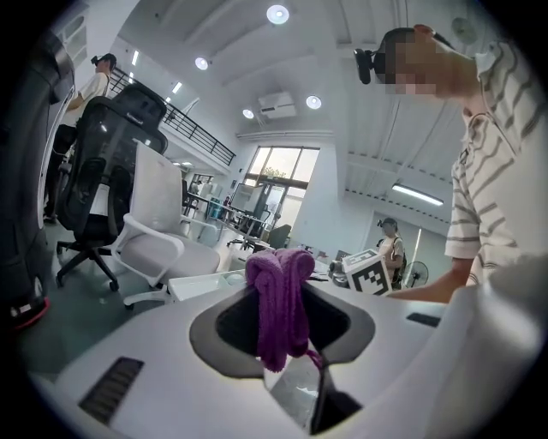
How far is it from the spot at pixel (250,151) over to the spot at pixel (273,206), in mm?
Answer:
It's about 3081 mm.
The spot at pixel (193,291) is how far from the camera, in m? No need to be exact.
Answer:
About 0.35 m from the camera.
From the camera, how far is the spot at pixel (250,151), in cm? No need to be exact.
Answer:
Approximately 583 cm.
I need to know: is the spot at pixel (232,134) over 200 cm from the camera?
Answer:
yes
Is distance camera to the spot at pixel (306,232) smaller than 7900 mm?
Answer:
yes
